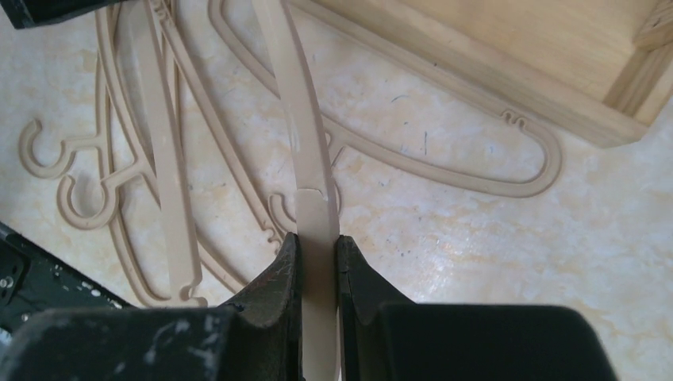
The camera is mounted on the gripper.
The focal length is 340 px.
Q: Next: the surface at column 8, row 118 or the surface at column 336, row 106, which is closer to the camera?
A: the surface at column 336, row 106
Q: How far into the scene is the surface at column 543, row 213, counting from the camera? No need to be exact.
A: about 34 cm
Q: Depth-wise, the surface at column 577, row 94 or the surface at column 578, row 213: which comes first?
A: the surface at column 577, row 94
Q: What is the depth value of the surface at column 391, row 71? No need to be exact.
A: about 36 cm
